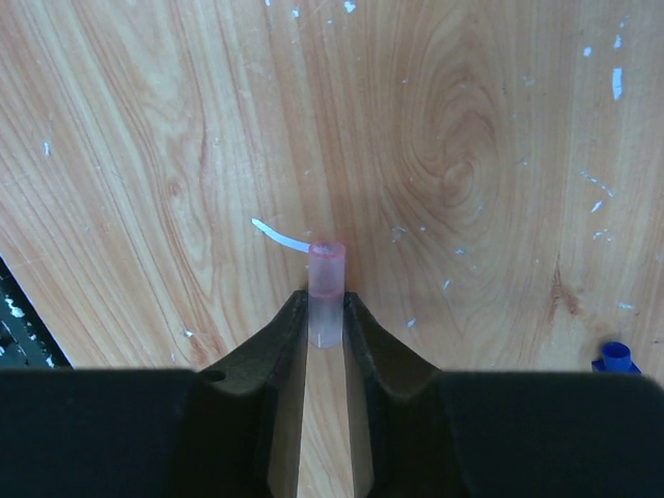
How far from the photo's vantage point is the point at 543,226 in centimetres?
13.5

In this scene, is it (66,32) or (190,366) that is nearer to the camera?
(66,32)

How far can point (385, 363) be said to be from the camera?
0.083 m

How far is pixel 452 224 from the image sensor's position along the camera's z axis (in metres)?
0.135

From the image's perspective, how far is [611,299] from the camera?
0.148 m

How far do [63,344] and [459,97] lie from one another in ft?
0.586

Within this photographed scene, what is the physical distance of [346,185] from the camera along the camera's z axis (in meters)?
0.130

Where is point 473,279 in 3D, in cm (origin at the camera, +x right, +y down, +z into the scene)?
(5.2, 1.2, 14.6)

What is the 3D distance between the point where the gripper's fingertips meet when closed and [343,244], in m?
0.025

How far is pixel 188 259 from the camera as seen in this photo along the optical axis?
146 mm

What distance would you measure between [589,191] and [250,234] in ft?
0.368

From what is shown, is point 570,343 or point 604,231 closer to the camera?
point 604,231

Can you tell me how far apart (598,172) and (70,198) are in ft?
0.567

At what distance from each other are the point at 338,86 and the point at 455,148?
0.040 metres

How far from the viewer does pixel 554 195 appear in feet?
0.425

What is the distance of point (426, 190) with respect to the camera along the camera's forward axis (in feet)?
0.427

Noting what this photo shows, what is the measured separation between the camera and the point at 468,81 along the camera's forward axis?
0.114 m

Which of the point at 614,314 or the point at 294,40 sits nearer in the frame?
the point at 294,40

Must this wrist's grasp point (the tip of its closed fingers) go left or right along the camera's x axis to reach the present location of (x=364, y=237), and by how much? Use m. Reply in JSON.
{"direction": "right", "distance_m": 0.019}

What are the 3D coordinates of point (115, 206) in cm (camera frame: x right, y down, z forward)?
(-7.3, -1.3, 13.7)

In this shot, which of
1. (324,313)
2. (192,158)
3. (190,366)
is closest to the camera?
(192,158)

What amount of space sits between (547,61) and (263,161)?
3.41 inches

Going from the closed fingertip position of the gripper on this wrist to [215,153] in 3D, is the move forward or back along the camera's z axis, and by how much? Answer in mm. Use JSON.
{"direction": "back", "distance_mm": 22}

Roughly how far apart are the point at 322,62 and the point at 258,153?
33mm

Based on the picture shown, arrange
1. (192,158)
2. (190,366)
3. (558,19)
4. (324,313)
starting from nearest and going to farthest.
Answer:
(558,19), (192,158), (324,313), (190,366)

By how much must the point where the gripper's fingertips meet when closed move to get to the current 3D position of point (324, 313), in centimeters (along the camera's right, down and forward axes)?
(0.5, 0.5, 0.0)

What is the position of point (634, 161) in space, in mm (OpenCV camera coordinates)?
(94, -26, 123)
